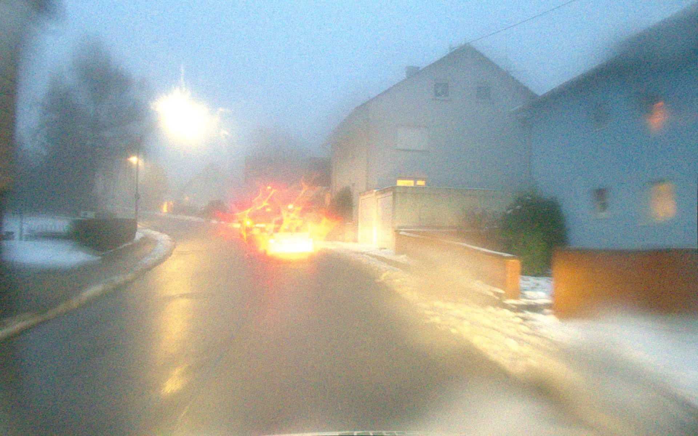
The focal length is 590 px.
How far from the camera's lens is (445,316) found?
8692 mm

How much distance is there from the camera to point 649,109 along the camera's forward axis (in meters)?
17.2

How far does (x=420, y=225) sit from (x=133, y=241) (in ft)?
44.2

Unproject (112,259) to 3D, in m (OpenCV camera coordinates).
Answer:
(-7.81, 1.38, 18.89)

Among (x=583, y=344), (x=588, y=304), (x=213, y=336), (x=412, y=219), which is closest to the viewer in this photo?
(x=583, y=344)

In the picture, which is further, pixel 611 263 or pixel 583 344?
pixel 611 263

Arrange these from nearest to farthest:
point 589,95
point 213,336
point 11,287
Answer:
point 213,336 < point 11,287 < point 589,95

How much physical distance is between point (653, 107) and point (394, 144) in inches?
634

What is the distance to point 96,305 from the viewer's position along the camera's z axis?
981 cm

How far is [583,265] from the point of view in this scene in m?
8.48

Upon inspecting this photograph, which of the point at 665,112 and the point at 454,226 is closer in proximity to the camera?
the point at 665,112

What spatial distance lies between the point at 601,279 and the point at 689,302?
1.45m

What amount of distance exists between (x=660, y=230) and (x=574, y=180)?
4961 millimetres

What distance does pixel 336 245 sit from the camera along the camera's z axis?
27.1 m

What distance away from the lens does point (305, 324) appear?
8173 mm

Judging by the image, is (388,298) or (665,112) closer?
(388,298)

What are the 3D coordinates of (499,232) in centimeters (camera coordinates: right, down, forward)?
(412, 50, 1669)

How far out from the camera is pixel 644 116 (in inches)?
676

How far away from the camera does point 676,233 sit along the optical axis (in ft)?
51.6

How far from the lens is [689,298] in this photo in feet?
28.4

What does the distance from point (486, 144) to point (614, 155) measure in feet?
47.6

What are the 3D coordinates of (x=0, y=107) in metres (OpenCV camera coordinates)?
(-5.86, -1.69, 9.72)

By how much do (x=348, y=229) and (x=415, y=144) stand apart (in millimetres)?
6596
